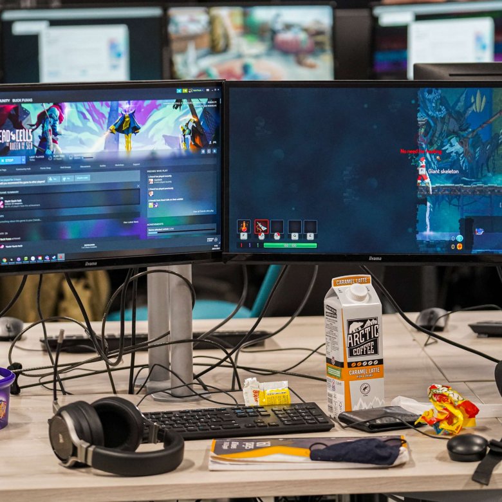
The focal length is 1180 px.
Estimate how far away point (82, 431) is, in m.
1.658
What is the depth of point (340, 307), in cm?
183.0
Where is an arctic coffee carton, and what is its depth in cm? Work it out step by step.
Location: (353, 344)
Edges: (351, 276), (354, 409)
Apparent size = √((354 − 351)² + (409 − 276)²) = 133 px
Real size ≈ 20.8 cm
Depth = focal length × real size ÷ apparent size = 1180 × 20.8 ÷ 133 = 184.5 cm
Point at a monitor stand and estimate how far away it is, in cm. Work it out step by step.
Location: (181, 329)
Edges: (169, 266), (172, 399)
Apparent size = √((172 − 169)² + (399 − 266)²) = 133 px
Real size ≈ 22.8 cm
Depth = focal length × real size ÷ apparent size = 1180 × 22.8 ÷ 133 = 202.3 cm
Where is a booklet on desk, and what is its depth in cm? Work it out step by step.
Location: (284, 454)
Edges: (209, 456), (408, 452)
Apparent size = √((408 − 209)² + (456 − 452)²) = 199 px
Real size ≈ 28.6 cm
Depth = focal length × real size ÷ apparent size = 1180 × 28.6 ÷ 199 = 169.6 cm
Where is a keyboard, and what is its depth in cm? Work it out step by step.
Location: (142, 336)
Edges: (42, 342), (268, 333)
Apparent size = √((268 − 42)² + (342 − 333)²) = 226 px
Real size ≈ 44.0 cm
Depth = focal length × real size ÷ apparent size = 1180 × 44.0 ÷ 226 = 229.7 cm
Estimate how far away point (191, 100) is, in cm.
194.8
